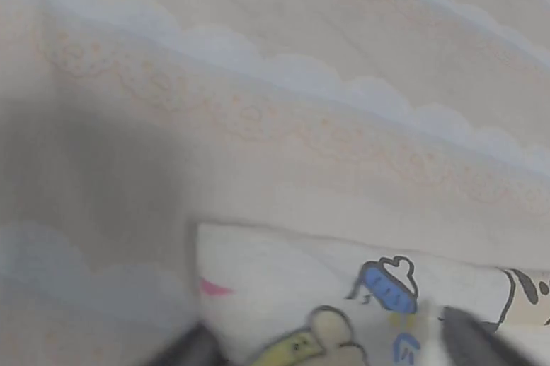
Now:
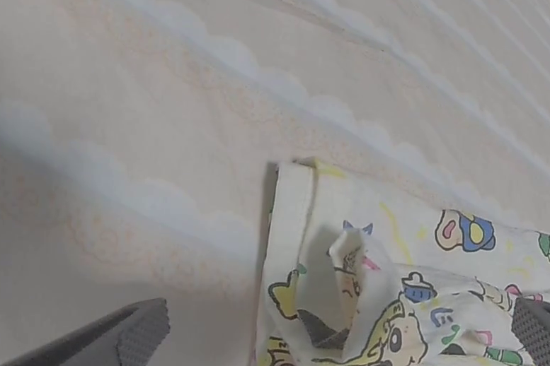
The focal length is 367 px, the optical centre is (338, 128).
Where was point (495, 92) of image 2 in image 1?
out of view
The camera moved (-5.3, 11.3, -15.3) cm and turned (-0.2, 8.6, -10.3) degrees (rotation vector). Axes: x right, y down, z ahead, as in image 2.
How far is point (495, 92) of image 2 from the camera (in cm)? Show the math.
Same point in image 1: out of view, so can't triangulate
Depth by eye ≈ 31.3 cm
